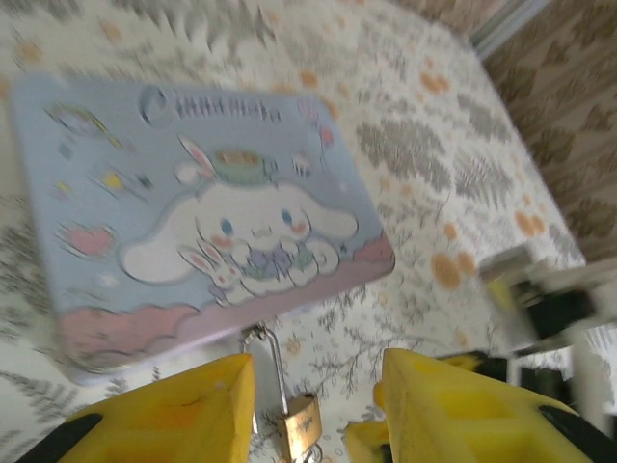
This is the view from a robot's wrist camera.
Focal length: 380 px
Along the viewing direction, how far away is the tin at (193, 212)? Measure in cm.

16.9 centimetres

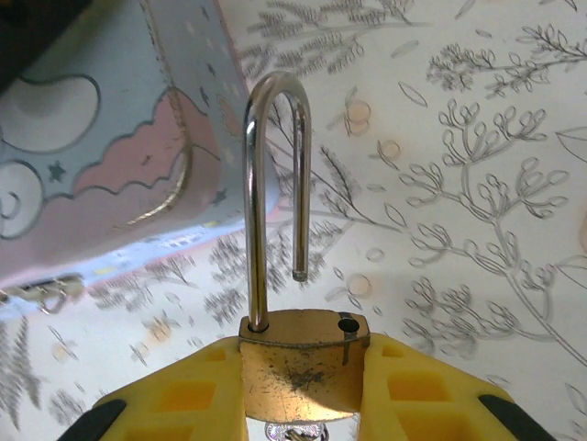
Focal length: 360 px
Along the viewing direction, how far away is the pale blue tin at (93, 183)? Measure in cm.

8.8 centimetres

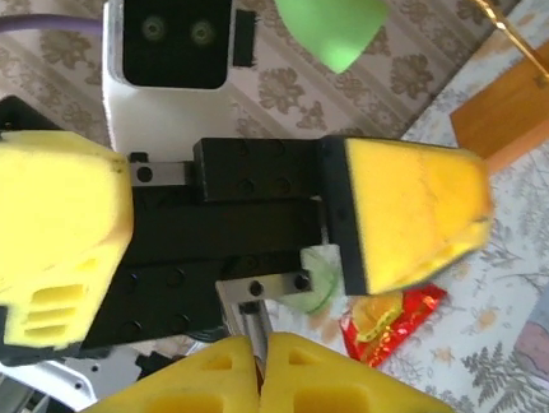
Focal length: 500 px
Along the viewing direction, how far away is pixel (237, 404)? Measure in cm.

6.9 centimetres

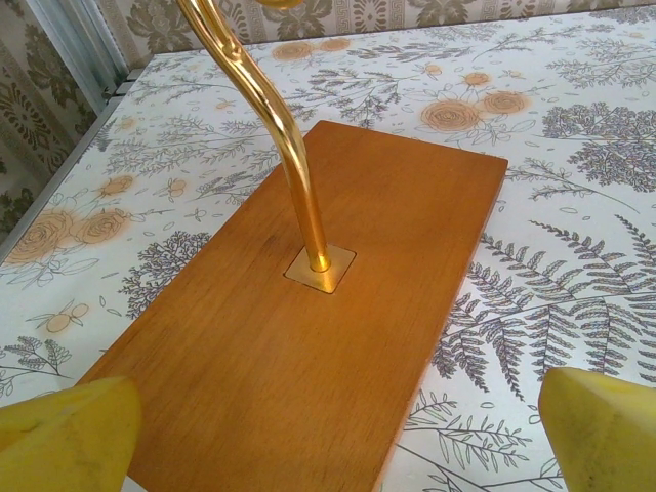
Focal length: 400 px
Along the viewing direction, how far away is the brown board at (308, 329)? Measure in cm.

16.4 centimetres

